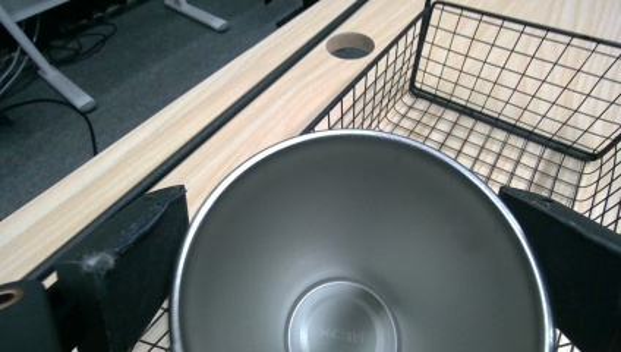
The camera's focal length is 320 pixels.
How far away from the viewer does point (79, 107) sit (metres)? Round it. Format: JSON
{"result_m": 1.26}
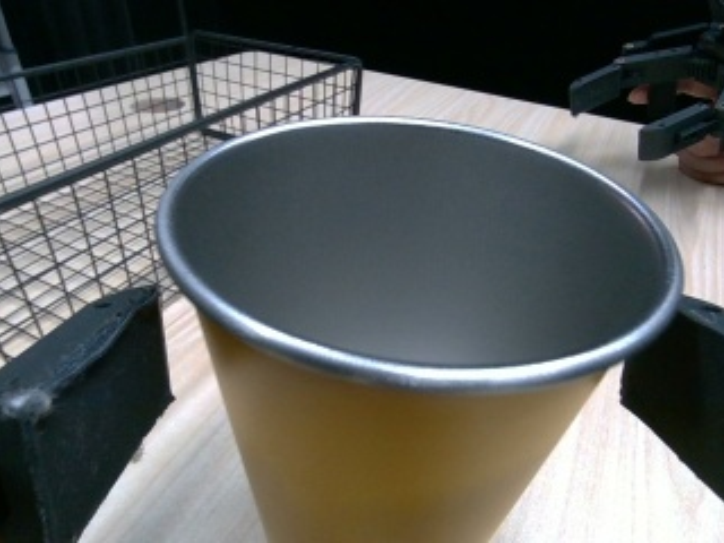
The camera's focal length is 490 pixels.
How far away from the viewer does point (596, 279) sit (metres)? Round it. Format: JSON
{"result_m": 0.10}
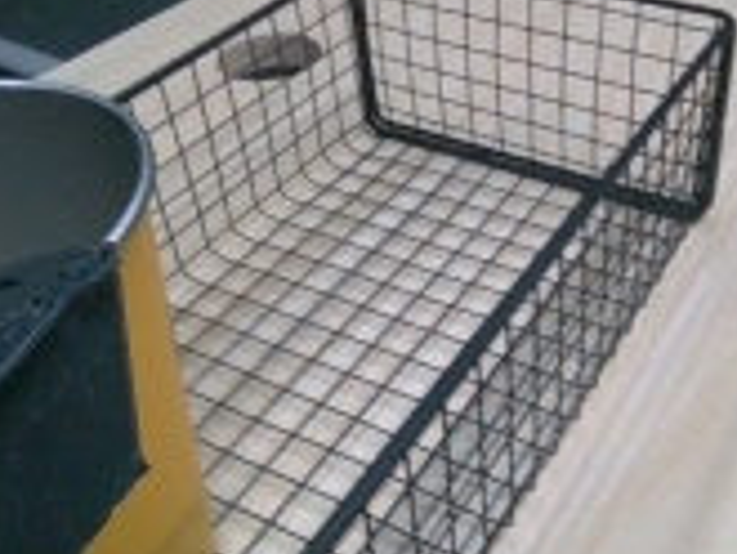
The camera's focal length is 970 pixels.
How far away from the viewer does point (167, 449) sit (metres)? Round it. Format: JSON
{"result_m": 0.20}
